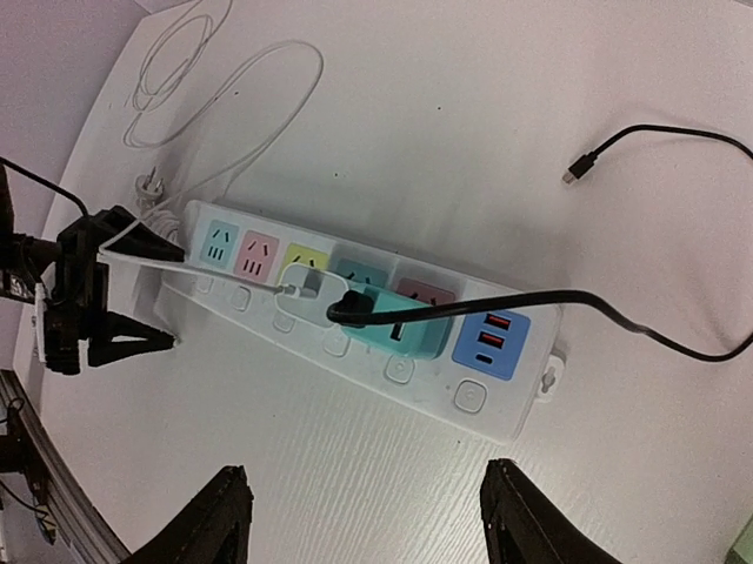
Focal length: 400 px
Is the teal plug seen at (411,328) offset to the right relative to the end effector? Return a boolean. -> true
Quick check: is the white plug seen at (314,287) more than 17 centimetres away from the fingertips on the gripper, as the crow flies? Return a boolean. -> false
